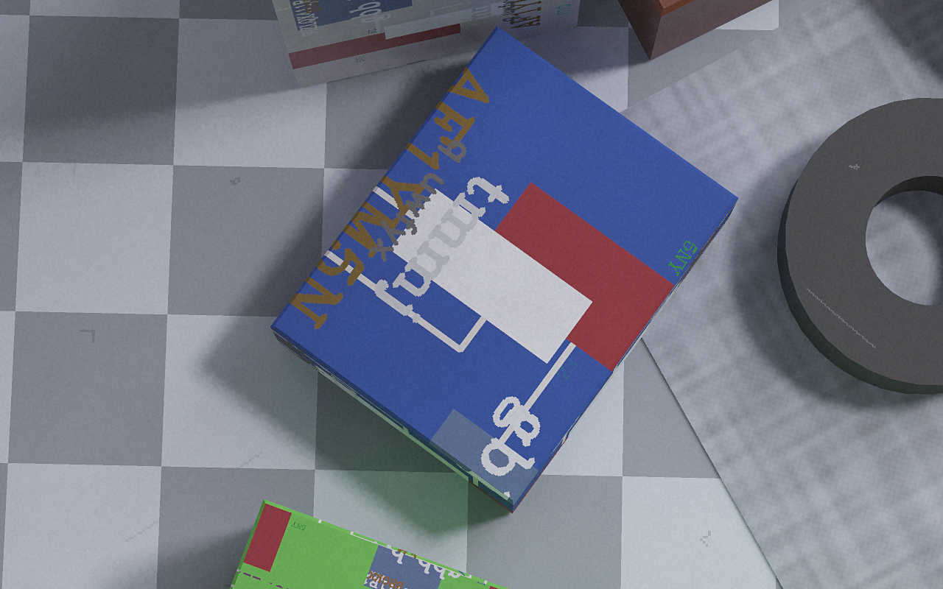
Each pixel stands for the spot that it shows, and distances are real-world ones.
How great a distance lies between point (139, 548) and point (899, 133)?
0.696 feet

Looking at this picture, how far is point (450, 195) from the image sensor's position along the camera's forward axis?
0.65 m

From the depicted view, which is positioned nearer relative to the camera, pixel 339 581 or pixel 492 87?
pixel 339 581

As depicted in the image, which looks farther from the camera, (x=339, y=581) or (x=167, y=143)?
(x=167, y=143)

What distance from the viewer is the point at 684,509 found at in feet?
2.17

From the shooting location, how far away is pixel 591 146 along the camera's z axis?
64.6cm

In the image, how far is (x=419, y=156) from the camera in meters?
0.65

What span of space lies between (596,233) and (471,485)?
0.235 feet

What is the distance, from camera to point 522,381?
638 millimetres

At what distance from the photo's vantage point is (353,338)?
640 mm

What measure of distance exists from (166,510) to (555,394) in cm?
10.3

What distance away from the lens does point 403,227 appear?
64.4 centimetres

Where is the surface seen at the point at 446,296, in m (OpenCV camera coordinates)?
(-0.006, 0.000, 0.641)

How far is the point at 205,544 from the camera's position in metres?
0.66

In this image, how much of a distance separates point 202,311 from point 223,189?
0.03 m

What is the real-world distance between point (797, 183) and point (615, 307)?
0.184ft

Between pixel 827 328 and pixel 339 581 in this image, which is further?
pixel 827 328

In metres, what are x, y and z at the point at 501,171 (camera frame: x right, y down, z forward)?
(0.007, -0.029, 0.645)

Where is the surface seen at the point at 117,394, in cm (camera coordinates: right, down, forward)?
(-8.8, 2.5, 66.8)

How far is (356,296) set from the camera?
641 mm
